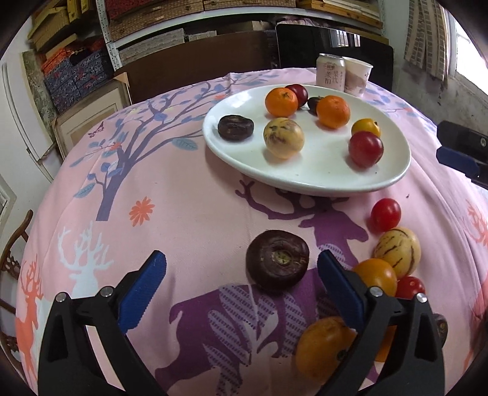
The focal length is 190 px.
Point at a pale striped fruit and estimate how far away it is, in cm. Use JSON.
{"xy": [284, 138], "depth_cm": 16.0}
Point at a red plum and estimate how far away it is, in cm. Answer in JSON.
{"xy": [365, 148], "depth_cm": 14.4}
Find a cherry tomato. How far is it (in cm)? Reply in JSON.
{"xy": [385, 214], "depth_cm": 11.5}
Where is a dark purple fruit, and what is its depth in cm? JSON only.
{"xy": [278, 263], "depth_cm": 10.7}
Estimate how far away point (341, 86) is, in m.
0.300
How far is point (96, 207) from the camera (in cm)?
18.6
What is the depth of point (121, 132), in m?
0.311
